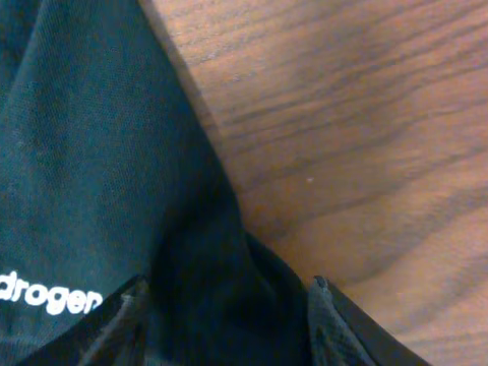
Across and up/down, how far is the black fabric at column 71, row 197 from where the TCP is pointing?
2.1 inches left; 0.8 inches up
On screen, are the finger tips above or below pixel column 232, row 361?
above
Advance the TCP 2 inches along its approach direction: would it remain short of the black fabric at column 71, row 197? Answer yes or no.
no
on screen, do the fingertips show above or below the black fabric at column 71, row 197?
below
